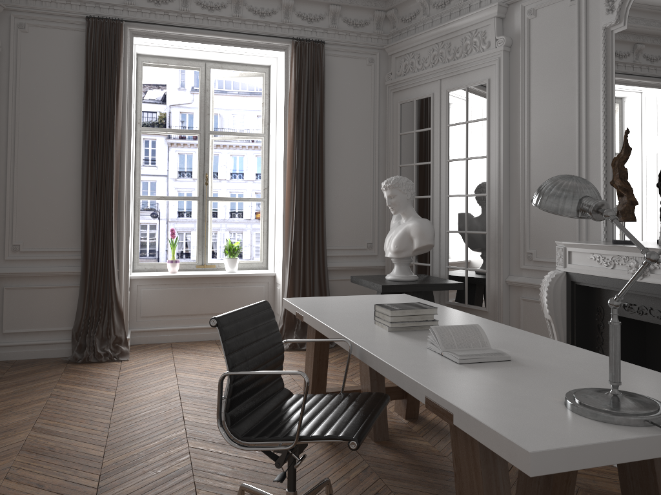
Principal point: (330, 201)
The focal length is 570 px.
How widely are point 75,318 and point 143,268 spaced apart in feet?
3.31

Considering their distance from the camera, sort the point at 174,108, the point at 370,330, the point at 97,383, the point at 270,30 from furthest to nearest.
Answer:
the point at 174,108
the point at 270,30
the point at 97,383
the point at 370,330

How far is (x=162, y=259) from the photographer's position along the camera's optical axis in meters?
8.87

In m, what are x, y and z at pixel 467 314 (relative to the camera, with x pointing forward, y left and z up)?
(3.24, -0.78, -0.65)

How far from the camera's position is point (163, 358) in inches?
203

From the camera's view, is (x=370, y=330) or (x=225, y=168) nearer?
(x=370, y=330)

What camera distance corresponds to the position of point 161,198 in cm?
613

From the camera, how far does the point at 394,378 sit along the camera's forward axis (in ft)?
6.86

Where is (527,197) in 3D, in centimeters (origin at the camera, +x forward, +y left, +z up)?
(468, -162, 3)

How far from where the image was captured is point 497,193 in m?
4.85

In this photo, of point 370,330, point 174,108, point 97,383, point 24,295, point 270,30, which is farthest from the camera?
point 174,108

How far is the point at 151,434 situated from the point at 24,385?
158 centimetres

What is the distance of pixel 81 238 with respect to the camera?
5.23 meters

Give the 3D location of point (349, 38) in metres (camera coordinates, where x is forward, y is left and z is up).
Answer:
(6.11, -0.20, 1.74)

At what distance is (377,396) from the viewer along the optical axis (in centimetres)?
236

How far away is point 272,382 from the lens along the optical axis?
2.45 m

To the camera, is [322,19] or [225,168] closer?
[322,19]

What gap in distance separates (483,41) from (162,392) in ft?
12.8

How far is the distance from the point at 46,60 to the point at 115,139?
3.09 ft

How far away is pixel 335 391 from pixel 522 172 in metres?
2.42

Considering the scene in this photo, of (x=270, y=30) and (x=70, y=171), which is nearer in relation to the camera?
(x=70, y=171)

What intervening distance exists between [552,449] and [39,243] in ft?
16.3

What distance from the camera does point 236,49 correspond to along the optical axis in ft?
19.4
